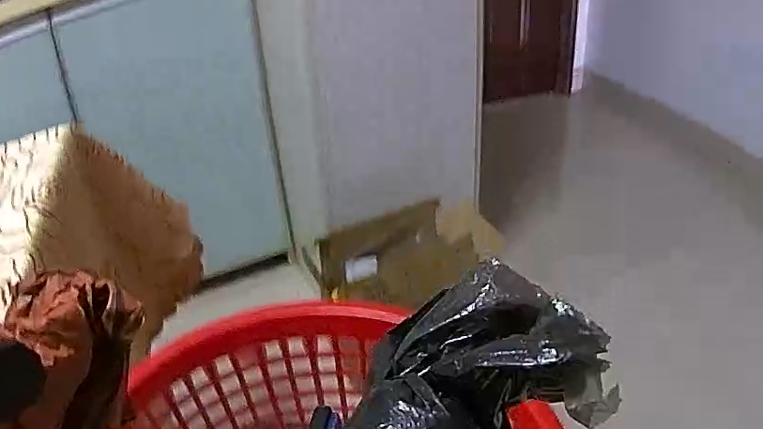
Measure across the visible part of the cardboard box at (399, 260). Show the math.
Physical size ≈ 33.3 cm
Opposite edges: (320, 287), (495, 229)
Apparent size = sqrt((495 - 320)^2 + (287 - 229)^2) = 184 px
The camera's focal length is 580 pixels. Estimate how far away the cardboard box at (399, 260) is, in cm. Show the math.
Depth = focal length * physical size / apparent size = 580 * 33.3 / 184 = 105.0 cm
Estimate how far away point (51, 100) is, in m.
0.87
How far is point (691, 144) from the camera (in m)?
1.81
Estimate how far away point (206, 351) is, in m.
0.26
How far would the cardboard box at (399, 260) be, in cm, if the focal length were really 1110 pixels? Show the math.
Depth = focal length * physical size / apparent size = 1110 * 33.3 / 184 = 200.9 cm
